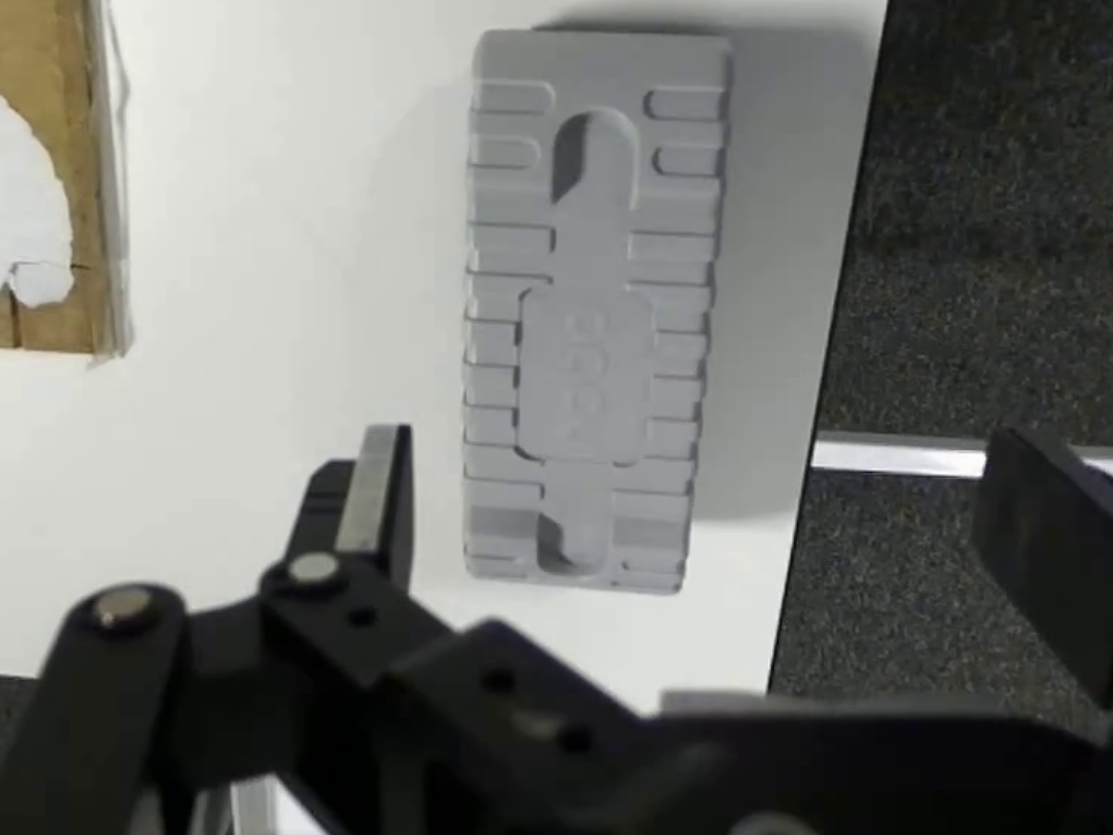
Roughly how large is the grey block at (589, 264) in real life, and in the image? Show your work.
True size ≈ 12.6 cm
Opposite edges: (568, 583), (605, 34)
Size in the image = √((605 − 568)² + (583 − 34)²) = 550 px
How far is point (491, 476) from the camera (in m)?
0.236
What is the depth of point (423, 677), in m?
0.090
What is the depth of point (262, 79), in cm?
26.3
